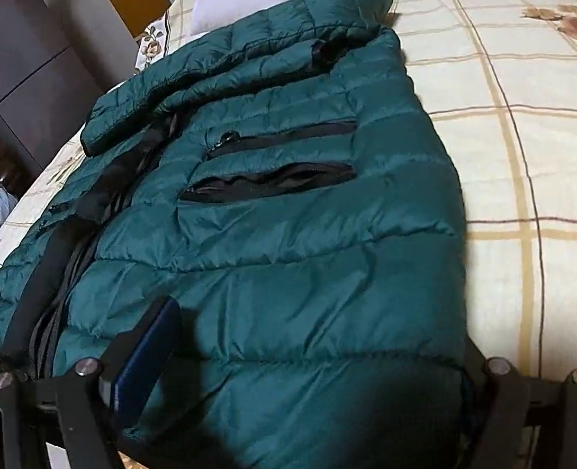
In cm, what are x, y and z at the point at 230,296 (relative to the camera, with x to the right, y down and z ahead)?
(-2.2, 2.4, 12.2)

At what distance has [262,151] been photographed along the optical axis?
0.662ft

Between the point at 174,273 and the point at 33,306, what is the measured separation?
0.14m

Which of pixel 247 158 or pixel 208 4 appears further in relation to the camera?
pixel 208 4

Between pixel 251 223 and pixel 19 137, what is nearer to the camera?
pixel 251 223

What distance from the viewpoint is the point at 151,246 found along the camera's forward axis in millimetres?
168

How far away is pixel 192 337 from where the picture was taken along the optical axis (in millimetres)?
117

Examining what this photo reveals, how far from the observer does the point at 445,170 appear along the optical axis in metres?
0.13

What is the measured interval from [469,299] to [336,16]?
11.17 inches

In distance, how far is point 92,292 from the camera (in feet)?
0.53

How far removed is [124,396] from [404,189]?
12.3cm

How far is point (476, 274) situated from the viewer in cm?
11.8

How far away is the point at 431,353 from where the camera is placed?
80 mm

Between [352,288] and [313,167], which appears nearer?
[352,288]

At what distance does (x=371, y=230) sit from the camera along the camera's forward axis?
0.393ft

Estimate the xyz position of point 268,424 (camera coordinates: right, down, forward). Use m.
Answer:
(-0.006, 0.058, 0.086)

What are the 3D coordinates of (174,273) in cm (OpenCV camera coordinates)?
(-5.6, 2.0, 15.2)

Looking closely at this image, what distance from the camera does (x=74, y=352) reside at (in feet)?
0.47

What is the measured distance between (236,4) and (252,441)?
962mm

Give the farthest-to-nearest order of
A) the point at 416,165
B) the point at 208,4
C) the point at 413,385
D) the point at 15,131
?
the point at 15,131, the point at 208,4, the point at 416,165, the point at 413,385

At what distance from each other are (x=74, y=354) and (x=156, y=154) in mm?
197

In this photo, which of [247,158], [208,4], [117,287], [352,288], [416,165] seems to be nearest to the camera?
[352,288]

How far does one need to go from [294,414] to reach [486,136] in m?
0.18
